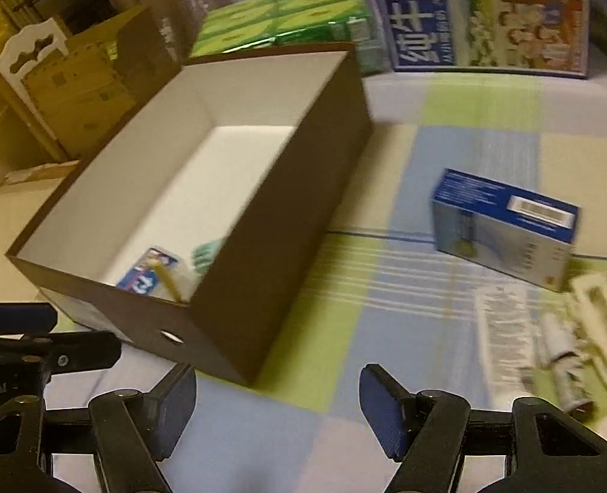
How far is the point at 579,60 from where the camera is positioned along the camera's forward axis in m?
0.469

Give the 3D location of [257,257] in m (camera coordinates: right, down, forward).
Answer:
(-0.033, 0.008, 0.321)

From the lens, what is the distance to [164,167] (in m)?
0.529

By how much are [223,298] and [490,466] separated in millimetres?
199

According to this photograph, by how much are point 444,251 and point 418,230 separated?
0.037 metres

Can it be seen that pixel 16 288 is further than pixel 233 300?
Yes

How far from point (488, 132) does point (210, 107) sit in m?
0.359

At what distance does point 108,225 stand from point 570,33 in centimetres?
61.0

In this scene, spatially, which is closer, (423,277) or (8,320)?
(8,320)

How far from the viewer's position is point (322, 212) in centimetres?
42.0

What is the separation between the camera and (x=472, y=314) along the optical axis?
0.335 metres

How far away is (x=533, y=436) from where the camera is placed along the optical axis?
0.069 meters

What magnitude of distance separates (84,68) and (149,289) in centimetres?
98.0

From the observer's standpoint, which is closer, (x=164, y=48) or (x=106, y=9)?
(x=164, y=48)

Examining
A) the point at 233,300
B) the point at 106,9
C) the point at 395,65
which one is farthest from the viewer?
the point at 106,9

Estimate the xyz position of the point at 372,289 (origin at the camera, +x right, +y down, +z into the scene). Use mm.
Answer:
(59, 37, 377)

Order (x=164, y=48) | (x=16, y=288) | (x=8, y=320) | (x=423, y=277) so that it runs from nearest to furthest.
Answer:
(x=8, y=320), (x=423, y=277), (x=16, y=288), (x=164, y=48)

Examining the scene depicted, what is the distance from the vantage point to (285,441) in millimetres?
304

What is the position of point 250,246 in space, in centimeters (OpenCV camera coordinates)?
(-3.7, 0.0, 30.9)

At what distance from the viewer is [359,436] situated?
0.293 m

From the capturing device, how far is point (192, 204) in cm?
50.4

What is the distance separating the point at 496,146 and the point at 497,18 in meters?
0.185

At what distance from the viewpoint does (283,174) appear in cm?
33.9
